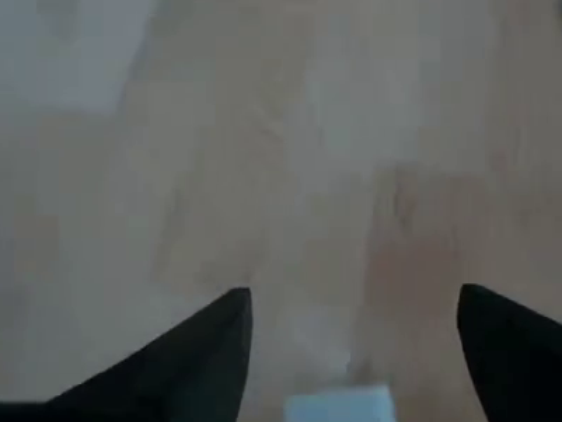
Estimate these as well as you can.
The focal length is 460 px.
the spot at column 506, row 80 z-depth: 0.191m
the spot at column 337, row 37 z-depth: 0.212m
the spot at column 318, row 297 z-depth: 0.168m
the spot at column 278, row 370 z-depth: 0.160m
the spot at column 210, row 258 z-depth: 0.181m
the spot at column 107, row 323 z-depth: 0.177m
